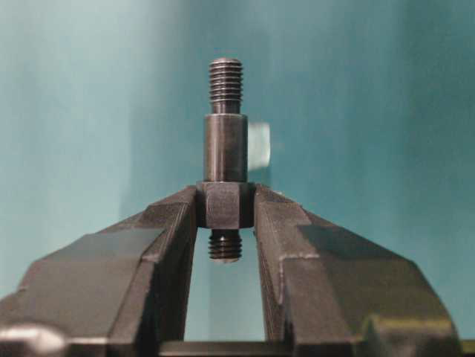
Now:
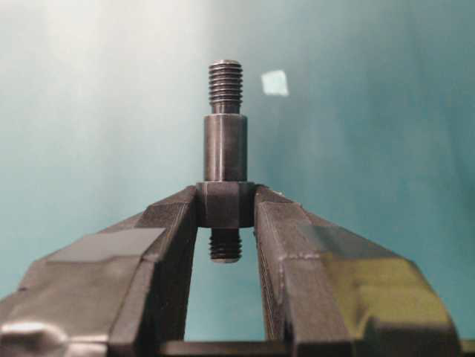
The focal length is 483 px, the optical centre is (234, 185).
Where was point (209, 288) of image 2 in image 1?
[147, 184]
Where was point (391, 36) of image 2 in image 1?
out of view
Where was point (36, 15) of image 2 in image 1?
out of view
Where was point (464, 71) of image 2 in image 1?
out of view
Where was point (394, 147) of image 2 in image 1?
[378, 26]
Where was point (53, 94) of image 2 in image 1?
out of view
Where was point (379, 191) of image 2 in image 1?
[352, 81]
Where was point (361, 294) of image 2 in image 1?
on the gripper
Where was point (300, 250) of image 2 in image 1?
on the gripper
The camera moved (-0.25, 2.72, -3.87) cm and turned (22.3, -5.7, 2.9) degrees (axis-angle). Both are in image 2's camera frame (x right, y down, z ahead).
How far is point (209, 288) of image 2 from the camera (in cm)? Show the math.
Same point in image 1: (147, 184)
Lens distortion: small
Corrected for the turn = (147, 184) rotated by (-22.3, 5.7, -2.9) degrees = (197, 384)
Shift in y = 384 − 288 = 96 px
Pixels from centre = 384 − 185 = 199 px
Depth = (focal length × move down − pixels from centre × move ahead) ÷ shift = (483 × 2.72 − 199 × (-3.87)) ÷ 96 = (1313.76 − (-770.13)) ÷ 96 = 2083.89 ÷ 96 = 21.7 cm
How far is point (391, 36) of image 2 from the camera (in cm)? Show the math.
Same point in image 1: out of view, so can't triangulate
Depth ≈ 24.1 cm
